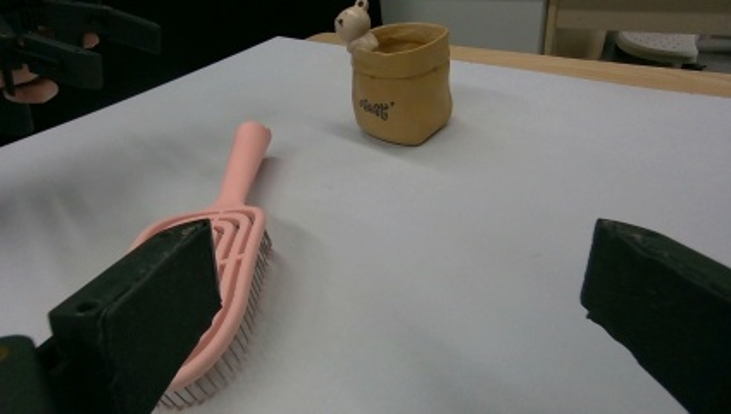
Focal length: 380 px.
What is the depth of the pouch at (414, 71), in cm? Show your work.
Physical size ≈ 7.5 cm
Endpoints: (352, 74), (449, 70)
Size in the image = √((449 - 352)² + (74 - 70)²) = 97 px
Depth = focal length × physical size / size in the image = 380 × 7.5 / 97 = 29.4 cm
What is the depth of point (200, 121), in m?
0.43
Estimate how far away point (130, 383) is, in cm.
6.2
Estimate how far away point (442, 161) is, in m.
0.28
